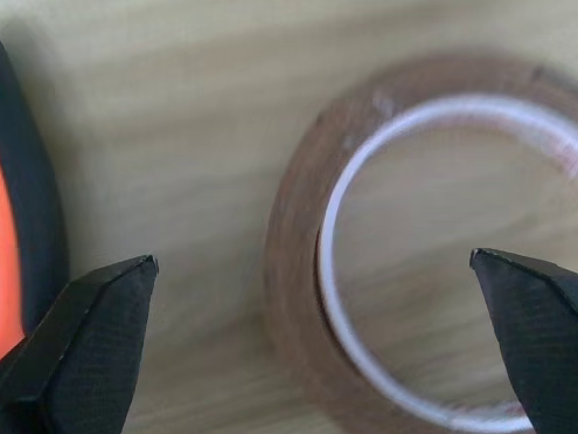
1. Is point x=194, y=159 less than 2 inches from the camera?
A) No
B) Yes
A
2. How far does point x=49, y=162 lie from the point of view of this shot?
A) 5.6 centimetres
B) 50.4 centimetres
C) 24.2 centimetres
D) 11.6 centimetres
D
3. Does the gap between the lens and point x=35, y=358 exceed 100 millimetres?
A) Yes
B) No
B
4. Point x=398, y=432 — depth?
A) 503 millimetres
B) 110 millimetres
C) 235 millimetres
B
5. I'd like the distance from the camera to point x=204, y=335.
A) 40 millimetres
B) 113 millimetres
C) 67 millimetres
B
